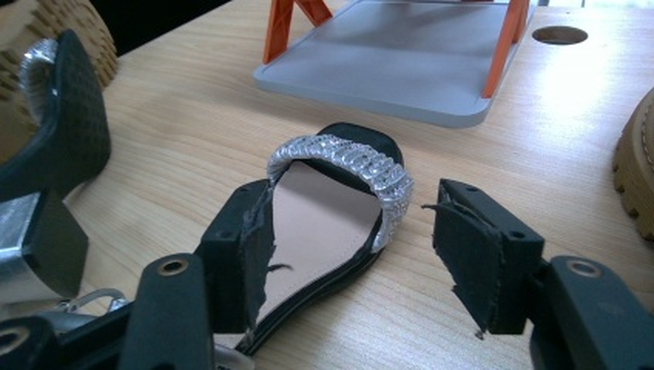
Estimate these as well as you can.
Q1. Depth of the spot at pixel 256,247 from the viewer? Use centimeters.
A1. 8.1

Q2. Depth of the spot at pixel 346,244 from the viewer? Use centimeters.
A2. 18.2

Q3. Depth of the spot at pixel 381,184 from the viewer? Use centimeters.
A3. 17.1

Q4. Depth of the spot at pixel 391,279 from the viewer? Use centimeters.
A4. 18.2

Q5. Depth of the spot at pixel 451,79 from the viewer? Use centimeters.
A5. 30.0

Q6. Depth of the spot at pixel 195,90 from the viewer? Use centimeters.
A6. 38.2

